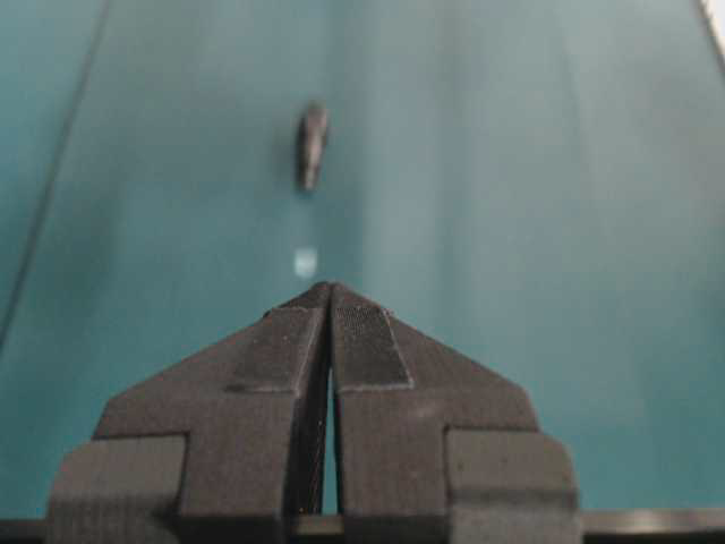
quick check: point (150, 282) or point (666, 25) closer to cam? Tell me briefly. I'd say point (150, 282).
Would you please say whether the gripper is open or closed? The gripper is closed, or very nearly so, with its fingertips together.
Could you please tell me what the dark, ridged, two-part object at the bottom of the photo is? The gripper's fingers
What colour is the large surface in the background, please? Teal, or blue-green
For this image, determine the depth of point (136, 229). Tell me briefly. The camera is 16.3 inches from point (136, 229).
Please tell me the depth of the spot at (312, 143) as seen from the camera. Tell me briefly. I'd estimate 17.9 inches.
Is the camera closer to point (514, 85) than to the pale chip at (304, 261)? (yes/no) no
